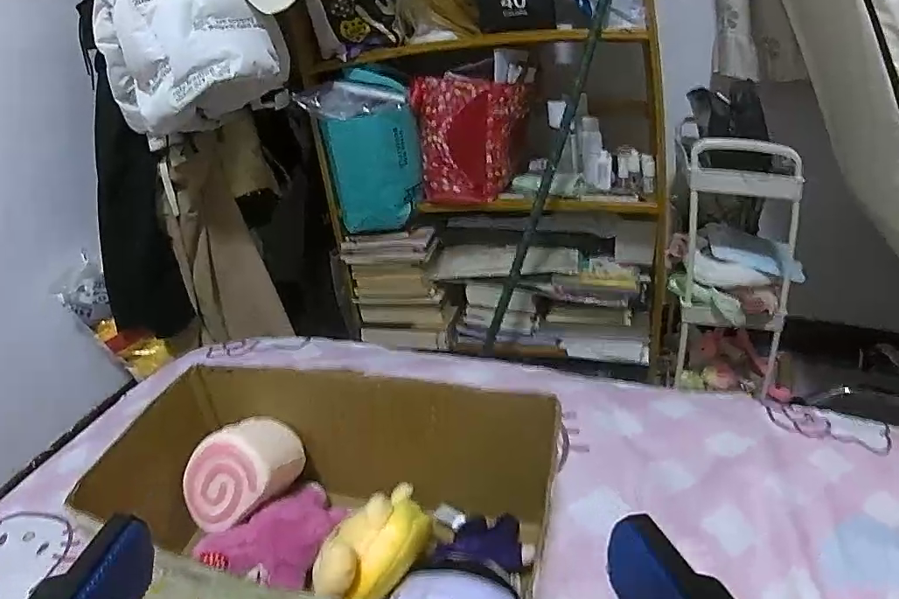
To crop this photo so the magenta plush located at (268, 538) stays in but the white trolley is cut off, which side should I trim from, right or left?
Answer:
right
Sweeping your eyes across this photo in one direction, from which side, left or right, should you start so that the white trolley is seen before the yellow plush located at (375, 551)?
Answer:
right
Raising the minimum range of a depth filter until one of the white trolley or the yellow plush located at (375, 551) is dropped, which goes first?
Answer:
the yellow plush
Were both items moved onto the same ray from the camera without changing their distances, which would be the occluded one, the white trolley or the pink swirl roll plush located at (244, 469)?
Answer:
the white trolley
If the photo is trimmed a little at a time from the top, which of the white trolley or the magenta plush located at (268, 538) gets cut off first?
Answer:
the white trolley
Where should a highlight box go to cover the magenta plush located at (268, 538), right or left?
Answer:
left
